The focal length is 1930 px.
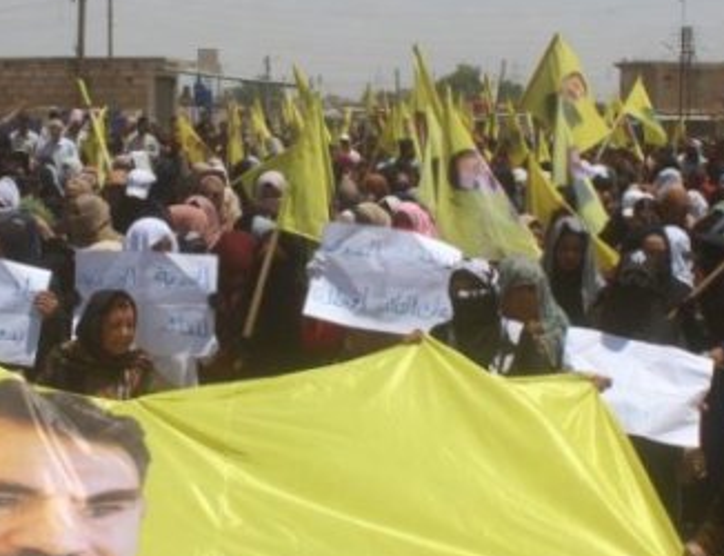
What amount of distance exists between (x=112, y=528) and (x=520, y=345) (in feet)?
9.33

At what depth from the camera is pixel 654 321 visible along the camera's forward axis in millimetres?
8190

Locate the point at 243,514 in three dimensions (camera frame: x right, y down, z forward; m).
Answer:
(-0.31, 0.63, 5.11)

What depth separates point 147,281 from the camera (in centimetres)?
841

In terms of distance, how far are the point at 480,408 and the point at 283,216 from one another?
3.45 m

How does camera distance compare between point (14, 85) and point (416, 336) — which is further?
point (14, 85)

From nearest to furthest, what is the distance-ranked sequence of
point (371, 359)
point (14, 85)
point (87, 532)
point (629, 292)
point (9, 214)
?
1. point (87, 532)
2. point (371, 359)
3. point (629, 292)
4. point (9, 214)
5. point (14, 85)

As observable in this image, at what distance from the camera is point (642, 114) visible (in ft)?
81.7

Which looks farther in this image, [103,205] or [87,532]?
[103,205]

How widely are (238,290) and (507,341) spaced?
5.96 ft

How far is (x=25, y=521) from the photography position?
4.81m

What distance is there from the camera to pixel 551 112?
15.6 metres

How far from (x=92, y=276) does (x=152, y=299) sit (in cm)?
30

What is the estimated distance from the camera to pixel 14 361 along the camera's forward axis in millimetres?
7995

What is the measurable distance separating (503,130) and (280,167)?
55.7 feet

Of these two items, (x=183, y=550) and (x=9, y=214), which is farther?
(x=9, y=214)

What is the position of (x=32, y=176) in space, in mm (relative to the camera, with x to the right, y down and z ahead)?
(-2690, -825, 15634)

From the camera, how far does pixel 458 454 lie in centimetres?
540

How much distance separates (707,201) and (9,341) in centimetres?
939

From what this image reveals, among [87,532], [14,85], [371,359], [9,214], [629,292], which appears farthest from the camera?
[14,85]

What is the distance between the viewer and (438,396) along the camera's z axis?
18.4 ft

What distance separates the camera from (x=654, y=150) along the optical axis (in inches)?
1038

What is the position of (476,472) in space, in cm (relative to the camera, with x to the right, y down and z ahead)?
(31, 53, 534)
